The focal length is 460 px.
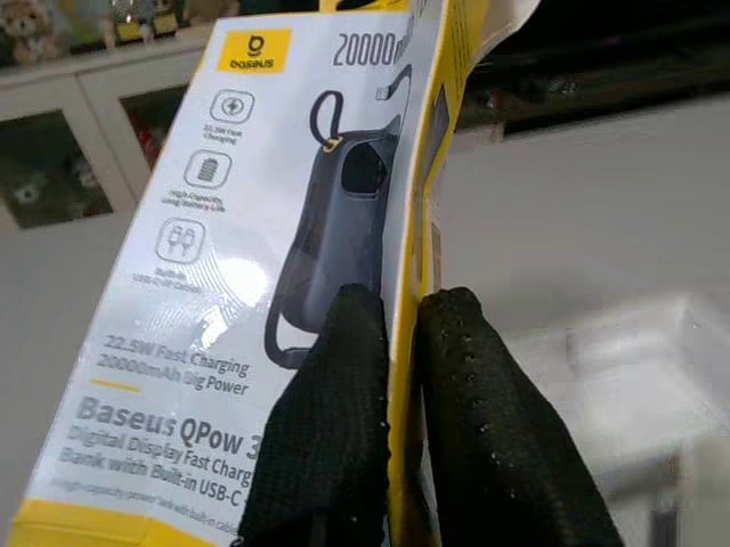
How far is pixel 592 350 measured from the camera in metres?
0.297

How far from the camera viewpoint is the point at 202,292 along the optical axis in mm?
120

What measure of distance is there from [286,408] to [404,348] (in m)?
0.024

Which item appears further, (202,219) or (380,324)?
(202,219)

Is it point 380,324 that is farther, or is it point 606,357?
point 606,357

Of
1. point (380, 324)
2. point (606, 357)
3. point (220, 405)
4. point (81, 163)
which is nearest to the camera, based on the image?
point (380, 324)

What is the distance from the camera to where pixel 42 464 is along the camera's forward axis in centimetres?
10.6

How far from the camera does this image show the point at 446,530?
0.065 metres

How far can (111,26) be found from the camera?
1167mm

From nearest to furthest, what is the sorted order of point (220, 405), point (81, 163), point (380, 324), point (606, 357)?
point (380, 324), point (220, 405), point (606, 357), point (81, 163)

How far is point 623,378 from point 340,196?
25.4 centimetres

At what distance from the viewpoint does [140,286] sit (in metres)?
0.120

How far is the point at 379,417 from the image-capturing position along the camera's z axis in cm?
6.1

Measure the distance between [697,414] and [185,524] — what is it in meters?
0.282

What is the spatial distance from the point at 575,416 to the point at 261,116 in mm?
246

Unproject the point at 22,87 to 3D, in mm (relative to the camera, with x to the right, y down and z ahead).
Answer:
(-724, -385, 992)

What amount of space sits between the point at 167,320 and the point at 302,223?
0.042 meters

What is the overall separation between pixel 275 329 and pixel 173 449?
0.035 metres

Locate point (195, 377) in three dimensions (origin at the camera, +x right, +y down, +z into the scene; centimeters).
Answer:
(-4.0, 2.6, 11.1)

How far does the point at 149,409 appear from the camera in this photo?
0.357ft

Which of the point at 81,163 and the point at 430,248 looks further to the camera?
the point at 81,163

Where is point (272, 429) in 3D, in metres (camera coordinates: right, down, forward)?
(-0.012, 0.022, 0.063)

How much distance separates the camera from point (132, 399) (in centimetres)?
11.0
